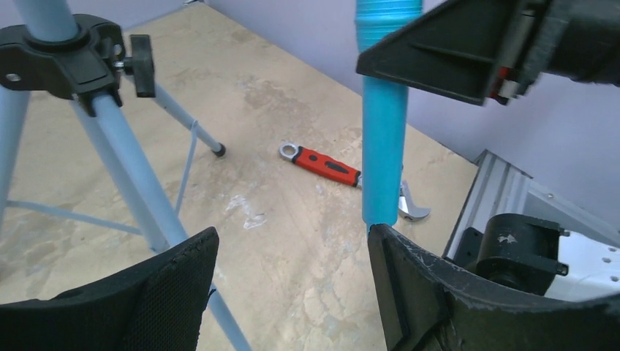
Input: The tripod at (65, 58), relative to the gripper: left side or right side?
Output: left
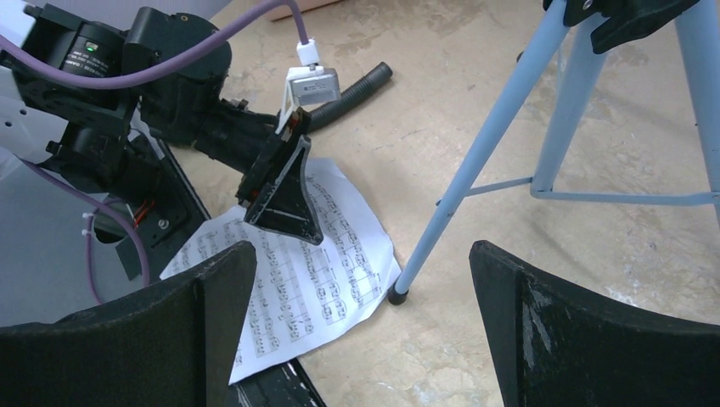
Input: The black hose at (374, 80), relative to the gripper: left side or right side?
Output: right
